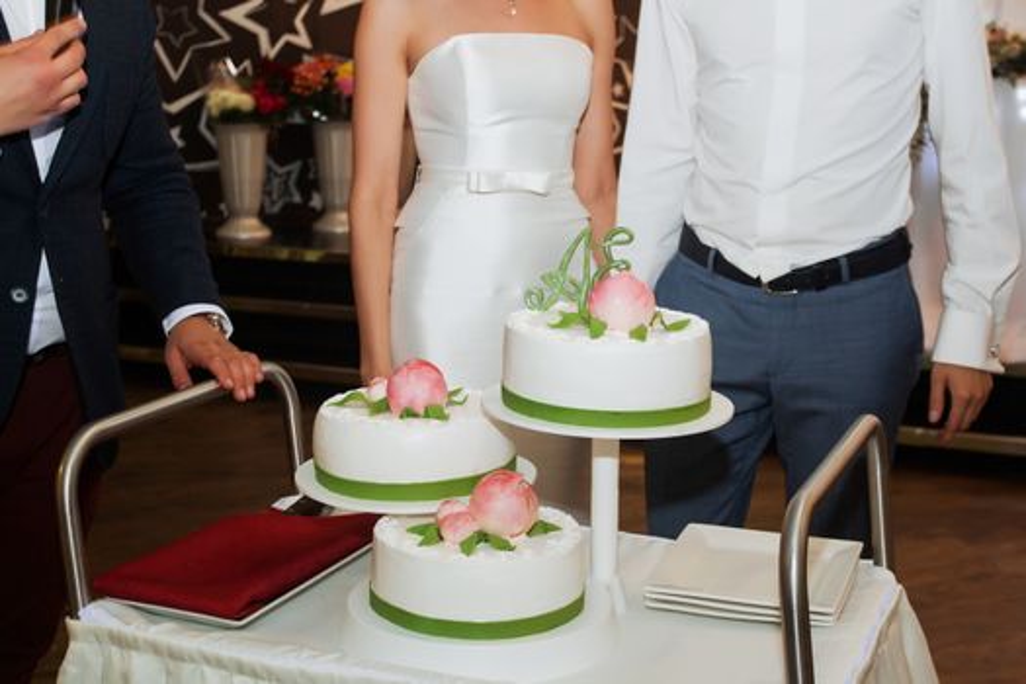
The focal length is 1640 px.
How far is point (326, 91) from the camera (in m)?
7.02
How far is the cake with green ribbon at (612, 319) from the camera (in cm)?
197.4
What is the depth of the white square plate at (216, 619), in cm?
207.6
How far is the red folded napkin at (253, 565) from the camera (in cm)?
216.4
